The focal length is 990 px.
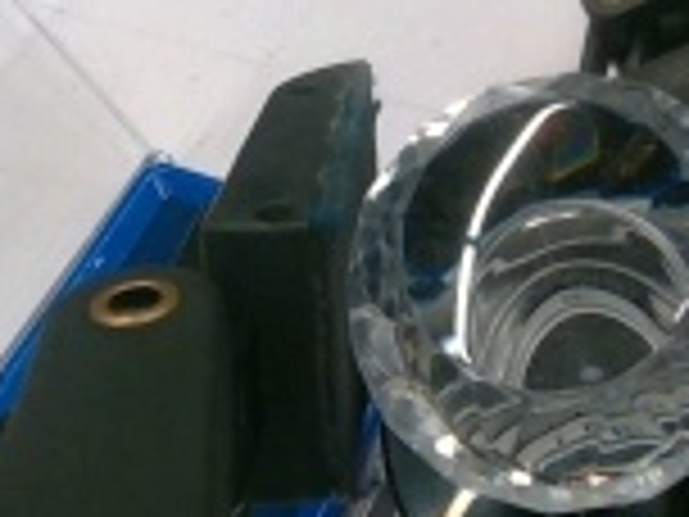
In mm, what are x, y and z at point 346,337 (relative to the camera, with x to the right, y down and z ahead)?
(0, 7, 88)

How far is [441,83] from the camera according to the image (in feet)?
0.918

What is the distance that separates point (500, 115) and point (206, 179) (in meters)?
0.169

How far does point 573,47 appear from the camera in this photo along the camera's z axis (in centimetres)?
28.2

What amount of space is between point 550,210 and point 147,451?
0.043 metres

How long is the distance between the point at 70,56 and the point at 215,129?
0.051 meters

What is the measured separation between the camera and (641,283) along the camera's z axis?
0.087 metres

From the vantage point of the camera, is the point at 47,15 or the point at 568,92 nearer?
the point at 568,92

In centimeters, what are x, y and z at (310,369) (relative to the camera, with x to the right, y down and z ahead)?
(-0.3, 0.9, 8.5)

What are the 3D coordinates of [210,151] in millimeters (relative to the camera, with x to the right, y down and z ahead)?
(-35, -30, 276)

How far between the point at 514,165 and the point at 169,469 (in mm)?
43

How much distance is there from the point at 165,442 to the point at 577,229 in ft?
0.140

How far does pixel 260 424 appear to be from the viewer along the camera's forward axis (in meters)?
0.087

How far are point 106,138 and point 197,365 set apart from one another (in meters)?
0.222

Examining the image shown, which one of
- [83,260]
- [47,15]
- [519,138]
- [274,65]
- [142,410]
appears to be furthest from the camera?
[47,15]

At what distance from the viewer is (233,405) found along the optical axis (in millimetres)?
74

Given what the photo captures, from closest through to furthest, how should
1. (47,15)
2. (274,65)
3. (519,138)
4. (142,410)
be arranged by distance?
1. (142,410)
2. (519,138)
3. (274,65)
4. (47,15)

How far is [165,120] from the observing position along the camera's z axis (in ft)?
0.939

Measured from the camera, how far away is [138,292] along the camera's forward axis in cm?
8.3

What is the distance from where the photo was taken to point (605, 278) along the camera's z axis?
8.8 centimetres

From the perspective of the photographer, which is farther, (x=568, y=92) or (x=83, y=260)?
(x=83, y=260)

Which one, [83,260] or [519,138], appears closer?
[519,138]

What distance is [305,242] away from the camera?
81 millimetres
